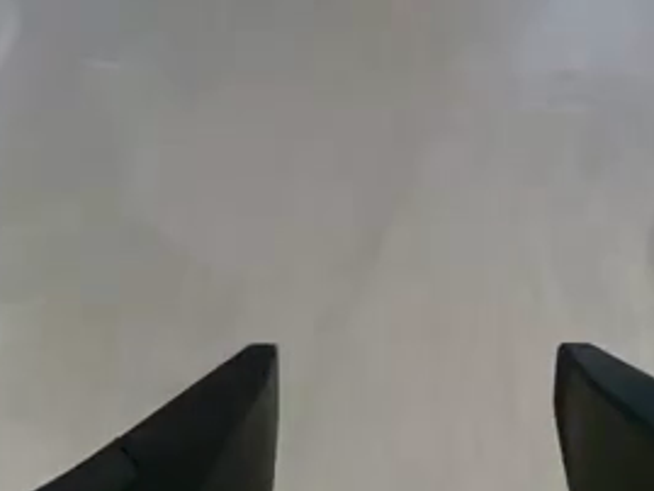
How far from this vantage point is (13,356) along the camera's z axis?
18.5 centimetres

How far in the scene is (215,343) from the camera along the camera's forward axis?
0.648ft

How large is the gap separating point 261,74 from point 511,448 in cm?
14.0

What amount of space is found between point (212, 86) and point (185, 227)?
0.06 metres

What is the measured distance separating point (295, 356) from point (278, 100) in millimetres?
91

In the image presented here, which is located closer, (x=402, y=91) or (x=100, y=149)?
(x=100, y=149)

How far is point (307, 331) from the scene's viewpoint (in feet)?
0.67

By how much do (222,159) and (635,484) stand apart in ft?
0.57

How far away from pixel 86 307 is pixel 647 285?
0.534 feet

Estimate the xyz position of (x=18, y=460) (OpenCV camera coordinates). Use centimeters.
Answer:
(-6.8, 4.7, 17.1)

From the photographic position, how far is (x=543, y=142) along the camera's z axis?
266 millimetres

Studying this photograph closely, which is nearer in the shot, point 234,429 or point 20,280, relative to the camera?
point 234,429

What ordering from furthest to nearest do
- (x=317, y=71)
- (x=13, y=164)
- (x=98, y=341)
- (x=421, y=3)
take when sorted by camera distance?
(x=421, y=3), (x=317, y=71), (x=13, y=164), (x=98, y=341)

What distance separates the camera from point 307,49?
0.27 m

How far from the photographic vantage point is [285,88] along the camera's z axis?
25.6cm

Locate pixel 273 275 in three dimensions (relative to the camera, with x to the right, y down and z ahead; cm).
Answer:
(-1.5, 0.8, 21.3)

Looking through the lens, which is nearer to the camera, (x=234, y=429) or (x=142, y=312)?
(x=234, y=429)

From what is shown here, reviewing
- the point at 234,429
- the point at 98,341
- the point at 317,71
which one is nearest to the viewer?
the point at 234,429

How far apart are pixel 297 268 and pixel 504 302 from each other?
6.0 cm

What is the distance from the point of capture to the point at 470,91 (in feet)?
0.90

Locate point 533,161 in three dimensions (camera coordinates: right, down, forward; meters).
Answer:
(0.068, -0.028, 0.260)

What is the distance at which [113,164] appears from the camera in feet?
0.73

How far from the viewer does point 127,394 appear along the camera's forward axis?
0.18m
